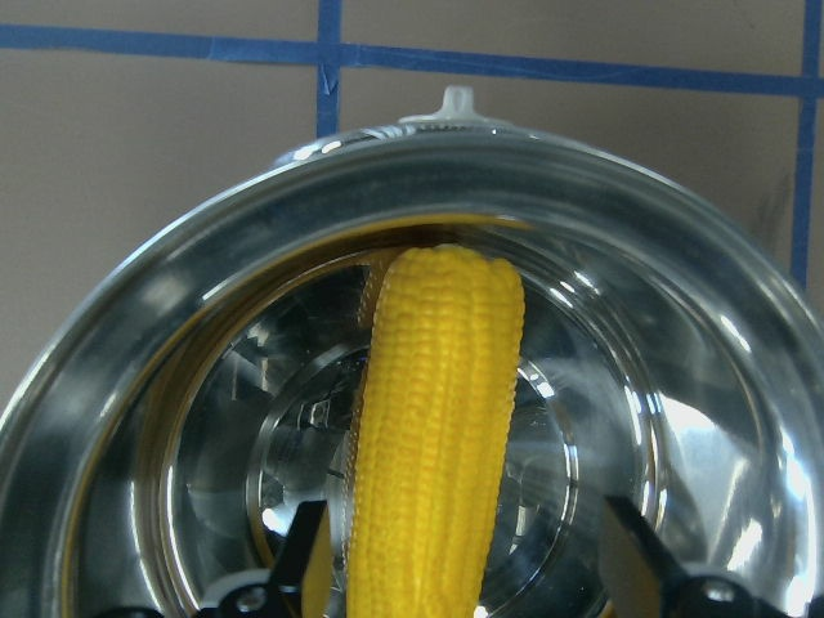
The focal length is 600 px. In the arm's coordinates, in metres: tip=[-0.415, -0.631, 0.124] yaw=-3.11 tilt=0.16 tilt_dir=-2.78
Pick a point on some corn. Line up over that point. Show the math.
Corn: at (439, 393)
Where the gripper would land: (442, 489)
Offset right in the picture ≈ 0.000 m
Offset up in the picture ≈ 0.031 m
Picture right, in the arm's axes = (cos(yaw), sin(yaw)) = (cos(-3.11), sin(-3.11)) = (-1.000, -0.032)
Picture up, in the arm's axes = (-sin(yaw), cos(yaw)) = (0.032, -1.000)
Move = offset right × picture right + offset up × picture up = 0.000 × (-1.000, -0.032) + 0.031 × (0.032, -1.000) = (0.001, -0.031) m
New position = tip + move = (-0.415, -0.631) + (0.001, -0.031) = (-0.414, -0.662) m
Distance to move = √(0.001² + (-0.031)²) = 0.031 m
Lined up already (within 0.02 m)? 0.031 ≥ 0.02, so no
